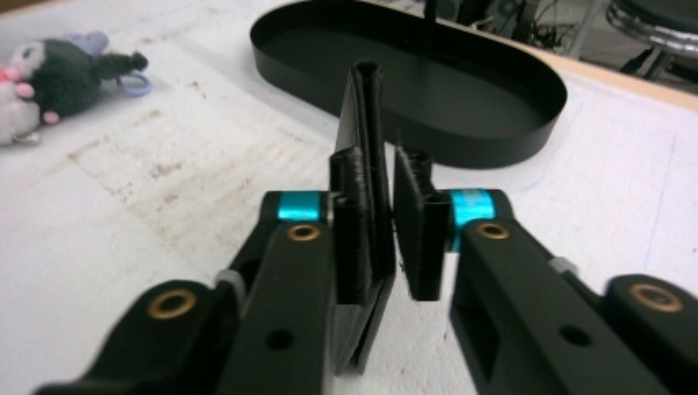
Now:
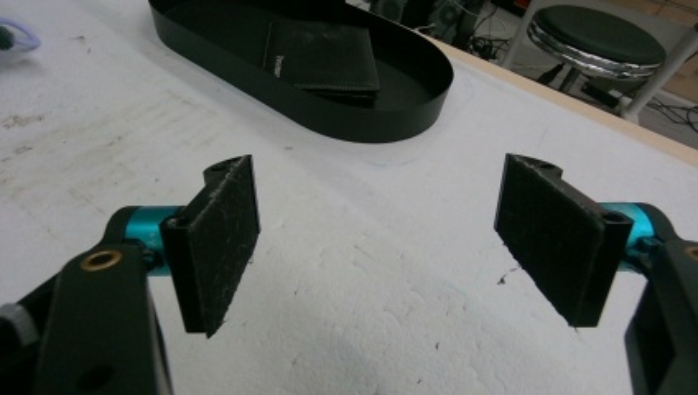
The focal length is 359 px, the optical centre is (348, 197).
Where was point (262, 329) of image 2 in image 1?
[422, 376]
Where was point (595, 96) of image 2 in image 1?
[685, 76]
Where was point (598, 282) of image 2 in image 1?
on the gripper
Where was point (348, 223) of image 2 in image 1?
hidden
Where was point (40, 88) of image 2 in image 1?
[172, 136]
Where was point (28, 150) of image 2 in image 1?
[175, 198]
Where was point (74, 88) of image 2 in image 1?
[200, 133]
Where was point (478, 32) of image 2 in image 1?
[540, 20]
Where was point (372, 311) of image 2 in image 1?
hidden
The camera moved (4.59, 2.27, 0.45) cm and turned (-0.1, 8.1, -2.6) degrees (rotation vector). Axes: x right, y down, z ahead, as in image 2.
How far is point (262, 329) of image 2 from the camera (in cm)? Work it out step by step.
In image 1: (422, 376)
Lens distortion: small
With the camera's turn undone = (422, 376) rotated by (0.1, -8.1, 2.6) degrees = (362, 374)
Parallax in x = 362 - 262 = 100 px
Pixels from centre = 362 - 348 = 14 px
Depth = (focal length * move right - pixels from centre * move ahead) / parallax = (359 * 4.59 - 14 * 0.45) / 100 = (1647.81 - 6.3) / 100 = 1641.51 / 100 = 16.4 cm
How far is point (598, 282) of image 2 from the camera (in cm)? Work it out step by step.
In image 1: it moves with the camera, so can't triangulate
Depth: about 7.7 cm
